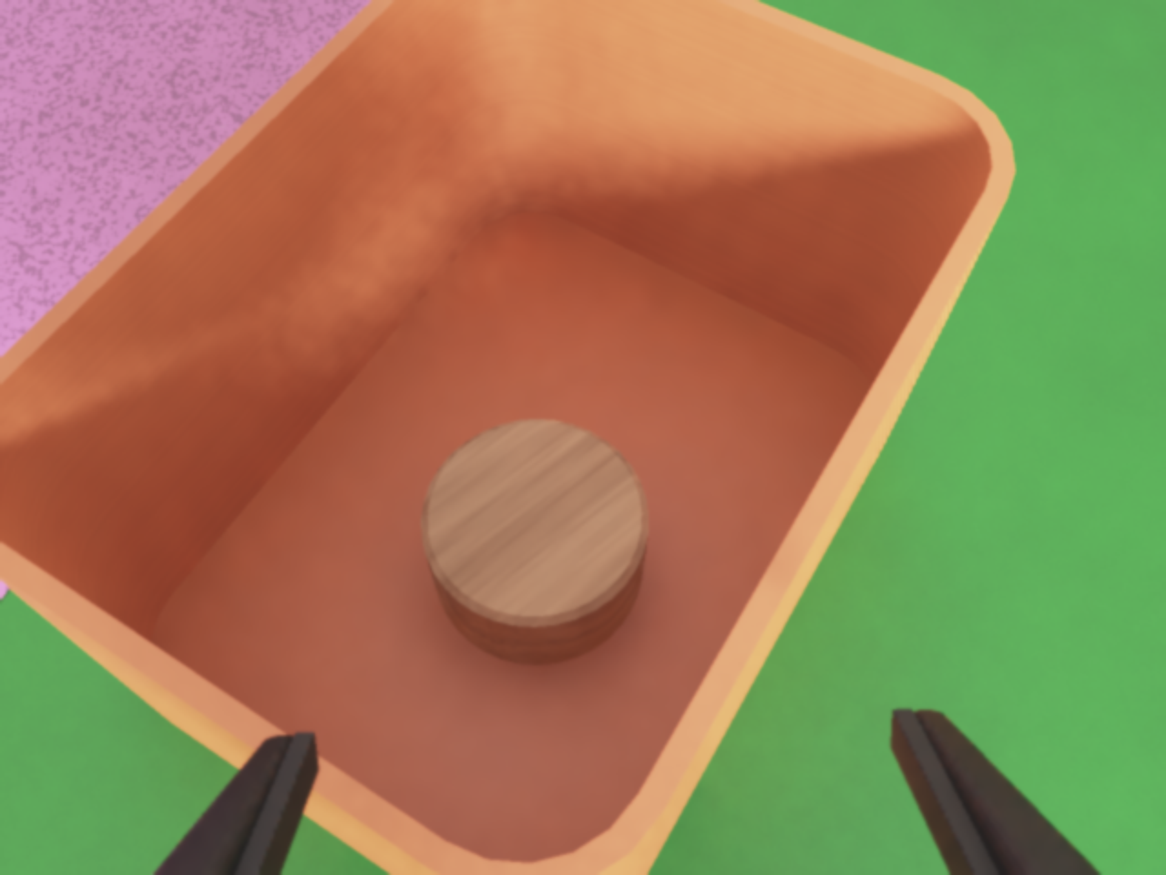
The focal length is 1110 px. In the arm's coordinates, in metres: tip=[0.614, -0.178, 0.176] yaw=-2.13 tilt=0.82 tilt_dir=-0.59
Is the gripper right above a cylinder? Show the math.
Cylinder: pixel (536, 540)
Going straight down, the gripper lands at: (592, 869)
Offset right in the image ≈ -0.008 m
Offset up in the image ≈ 0.052 m
Image right, in the arm's axes = (cos(yaw), sin(yaw)) = (cos(-2.13), sin(-2.13)) = (-0.531, -0.848)
Image up, in the arm's axes = (-sin(yaw), cos(yaw)) = (0.848, -0.531)
Move = offset right * image right + offset up * image up = -0.008 * (-0.531, -0.848) + 0.052 * (0.848, -0.531) = (0.048, -0.021) m
Target = tip + move = (0.614, -0.178) + (0.048, -0.021) = (0.662, -0.199) m
Distance to move = sqrt(0.048^2 + (-0.021)^2) = 0.052 m
Lined up (within 0.02 m)? 0.052 >= 0.02, so no
